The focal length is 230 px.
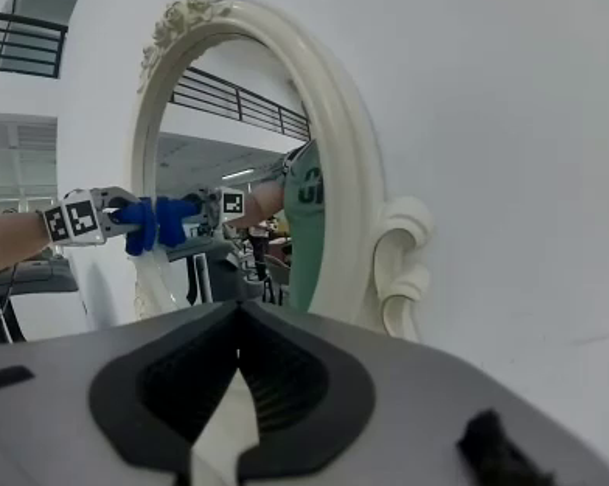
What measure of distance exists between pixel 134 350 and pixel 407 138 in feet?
0.843

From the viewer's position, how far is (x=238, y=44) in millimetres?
271

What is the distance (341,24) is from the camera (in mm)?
200

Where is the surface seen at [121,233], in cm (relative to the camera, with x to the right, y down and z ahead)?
(-34.4, -0.2, 36.4)

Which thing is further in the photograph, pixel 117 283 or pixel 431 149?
pixel 117 283

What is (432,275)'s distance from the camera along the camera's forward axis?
0.788 ft

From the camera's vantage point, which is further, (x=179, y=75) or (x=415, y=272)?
(x=179, y=75)

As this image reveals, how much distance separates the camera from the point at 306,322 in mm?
100

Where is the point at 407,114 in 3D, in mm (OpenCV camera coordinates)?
(108, -119, 209)

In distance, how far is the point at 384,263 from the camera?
0.227m

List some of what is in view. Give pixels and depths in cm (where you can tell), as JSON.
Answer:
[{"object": "mirror", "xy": [336, 149]}, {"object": "cloth", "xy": [145, 222], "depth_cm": 39.9}]

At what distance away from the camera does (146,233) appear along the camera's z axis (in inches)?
16.07

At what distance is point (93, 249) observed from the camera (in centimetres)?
77.7

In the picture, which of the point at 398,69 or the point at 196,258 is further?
the point at 196,258

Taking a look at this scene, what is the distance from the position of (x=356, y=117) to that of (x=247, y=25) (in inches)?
7.69

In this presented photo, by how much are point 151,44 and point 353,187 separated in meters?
0.474

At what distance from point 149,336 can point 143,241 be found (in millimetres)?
440

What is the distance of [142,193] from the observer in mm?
446
